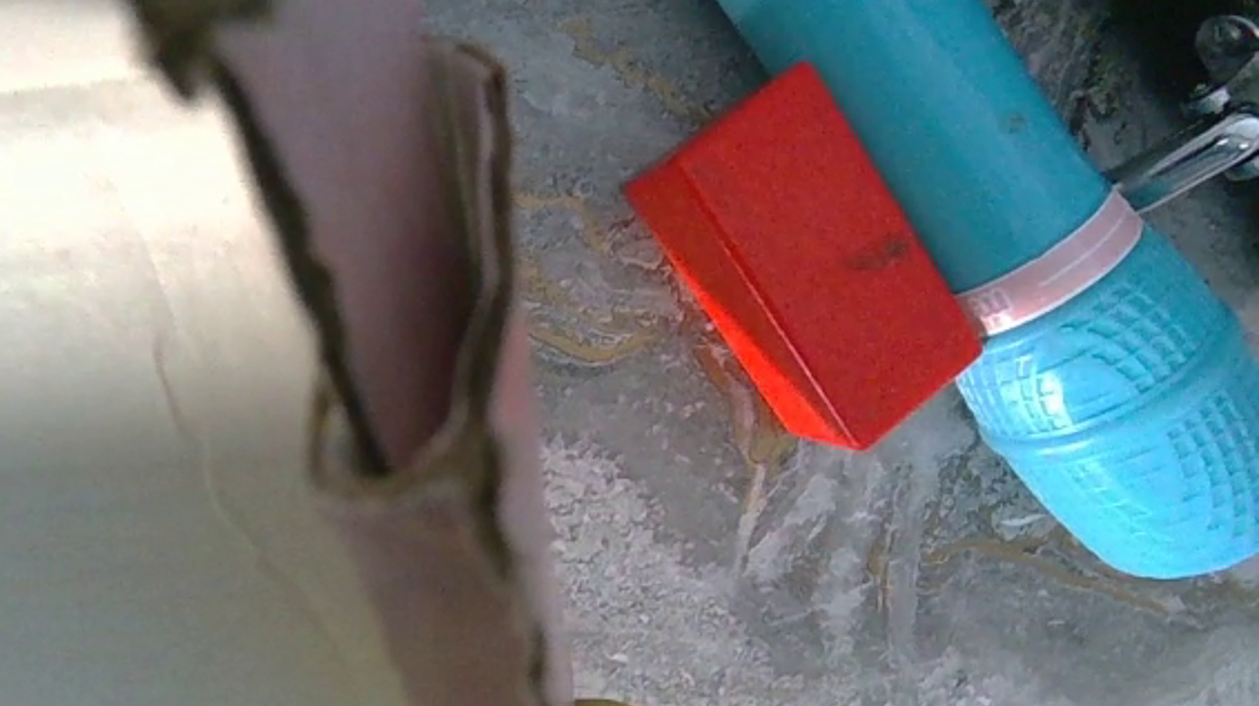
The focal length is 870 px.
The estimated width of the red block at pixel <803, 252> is 4 cm.
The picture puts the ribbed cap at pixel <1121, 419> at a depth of 15 cm.
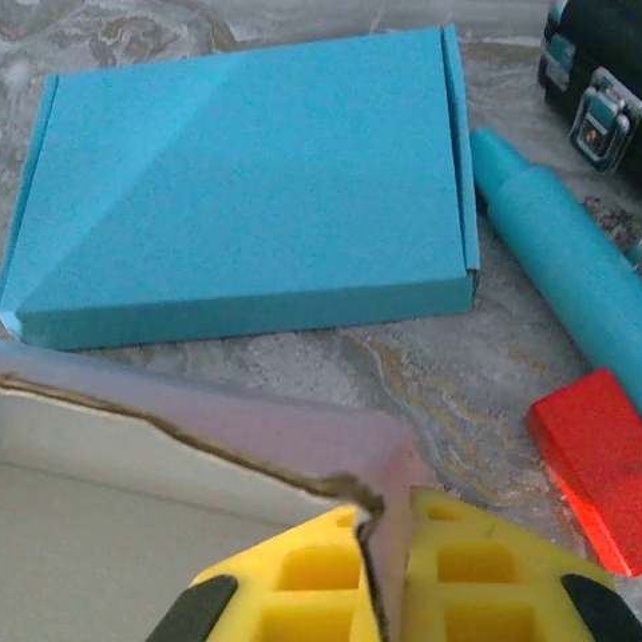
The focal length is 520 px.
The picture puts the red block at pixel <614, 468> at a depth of 17 cm.
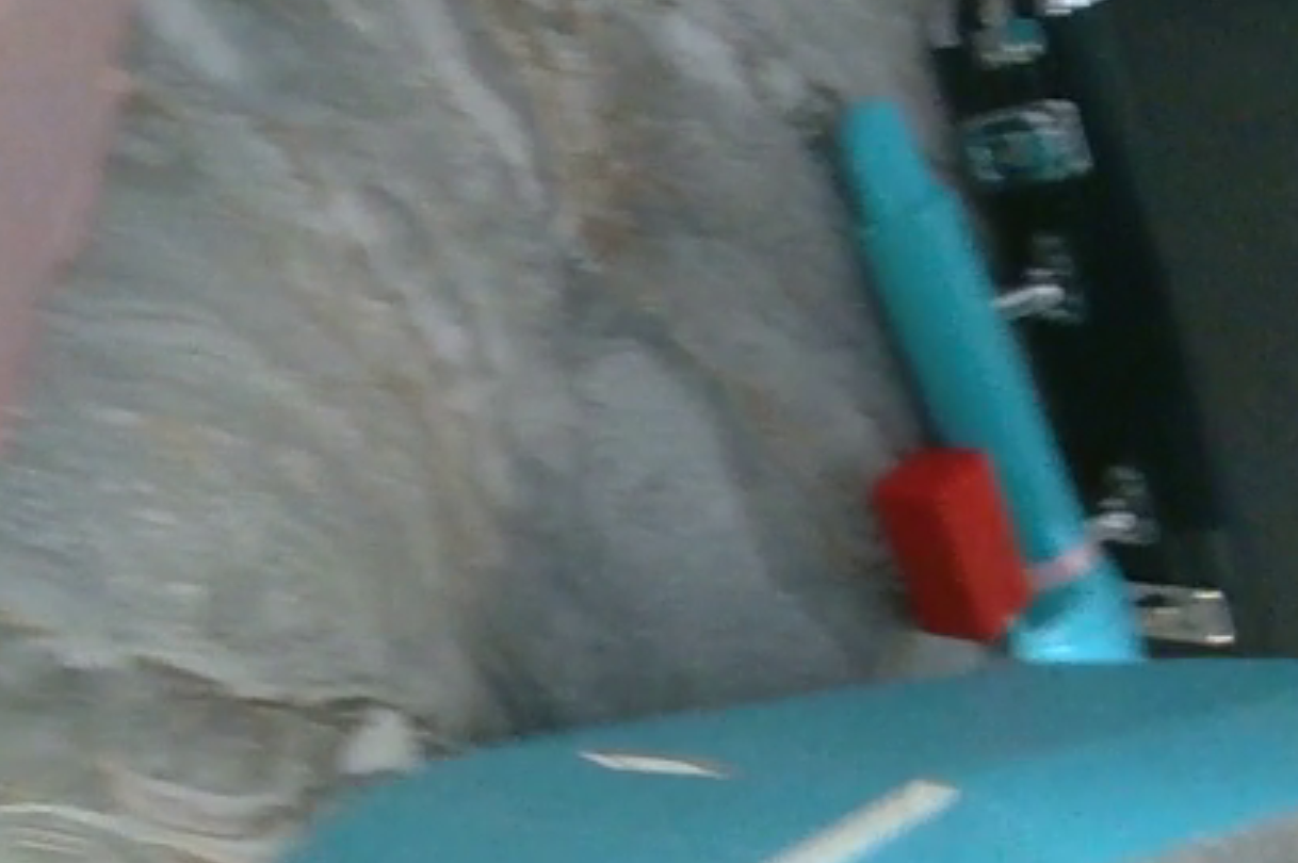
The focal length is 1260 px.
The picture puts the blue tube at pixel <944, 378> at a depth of 42 cm.
